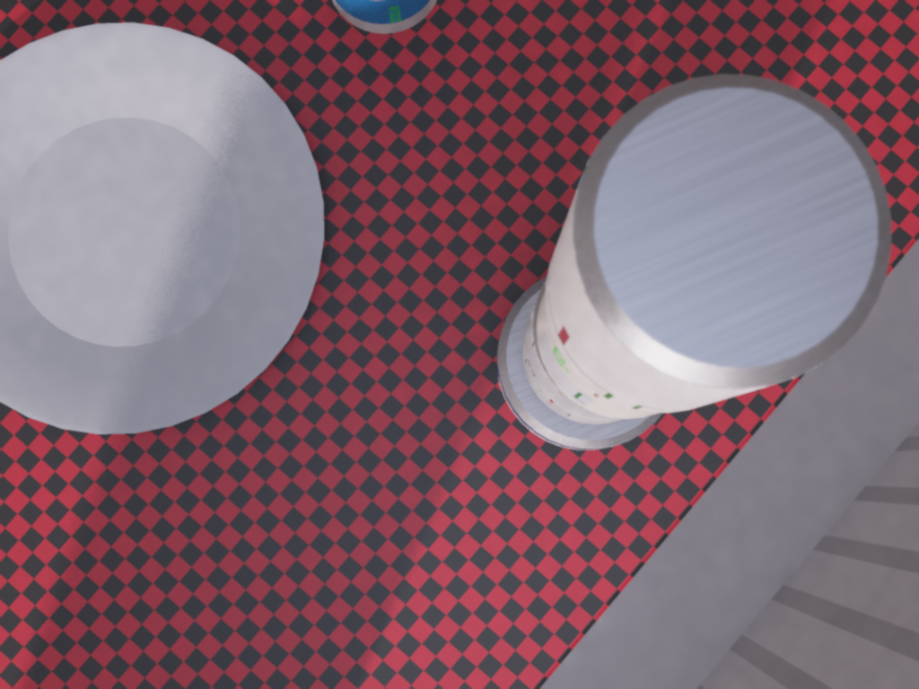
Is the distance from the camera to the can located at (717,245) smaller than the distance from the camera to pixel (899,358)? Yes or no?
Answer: Yes
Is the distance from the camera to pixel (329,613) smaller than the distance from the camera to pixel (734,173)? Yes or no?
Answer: No
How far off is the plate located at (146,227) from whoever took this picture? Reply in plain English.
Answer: The plate located at (146,227) has a depth from the camera of 69.6 centimetres.
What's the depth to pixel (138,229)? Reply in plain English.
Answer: The depth at pixel (138,229) is 69.6 centimetres.
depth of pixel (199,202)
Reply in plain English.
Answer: Seen from the camera, pixel (199,202) lies at a depth of 69.7 centimetres.
